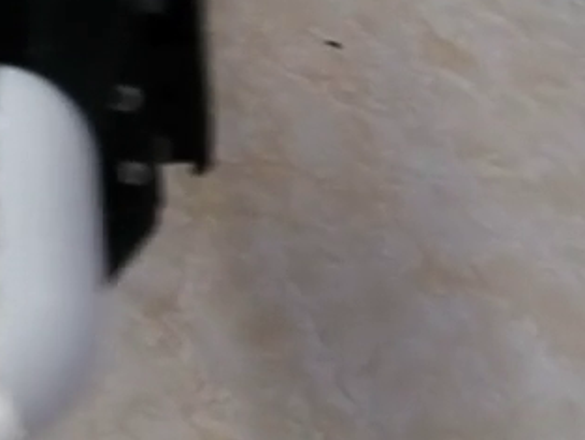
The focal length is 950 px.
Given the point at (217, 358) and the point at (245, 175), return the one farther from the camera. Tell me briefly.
The point at (245, 175), it's more distant.
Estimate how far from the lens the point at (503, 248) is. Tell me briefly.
That's 531 mm.
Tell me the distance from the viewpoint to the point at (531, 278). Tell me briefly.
Depth: 518 mm.
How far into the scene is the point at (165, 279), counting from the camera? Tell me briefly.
Somewhere near 495 mm.
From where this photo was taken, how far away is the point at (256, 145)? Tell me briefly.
It's 567 mm away.
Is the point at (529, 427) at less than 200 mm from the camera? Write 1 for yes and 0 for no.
0
